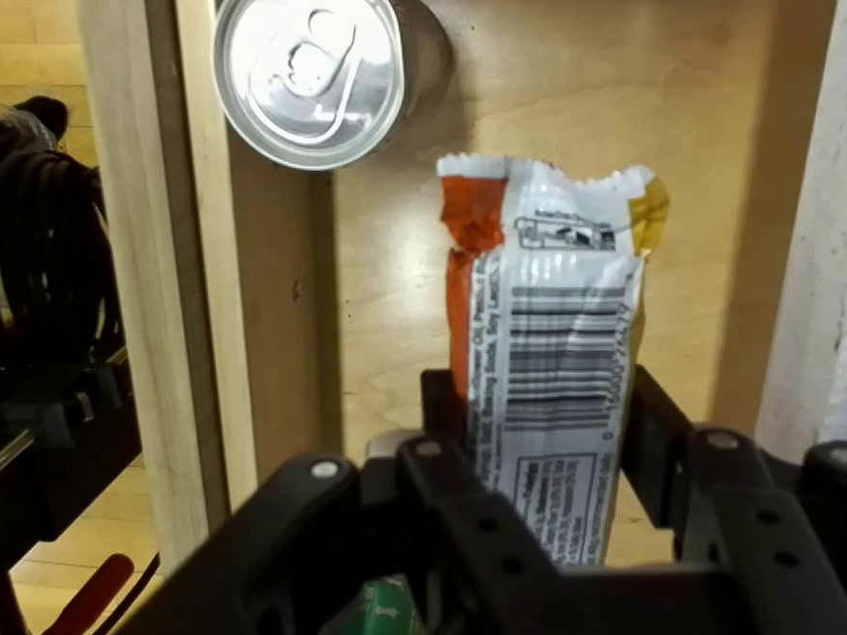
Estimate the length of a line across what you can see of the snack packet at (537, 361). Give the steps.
Physical span ≈ 3.8 cm
Edges: (450, 355), (634, 368)
Span in pixels = sqrt((634 - 450)^2 + (368 - 355)^2) = 184 px
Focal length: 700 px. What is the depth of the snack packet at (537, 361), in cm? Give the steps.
Depth = focal length * physical span / span in pixels = 700 * 3.8 / 184 = 14.5 cm
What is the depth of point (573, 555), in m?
0.160
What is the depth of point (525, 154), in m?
0.288
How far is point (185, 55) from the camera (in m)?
0.203
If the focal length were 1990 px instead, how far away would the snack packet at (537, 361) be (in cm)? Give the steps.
Depth = focal length * physical span / span in pixels = 1990 * 3.8 / 184 = 41.1 cm
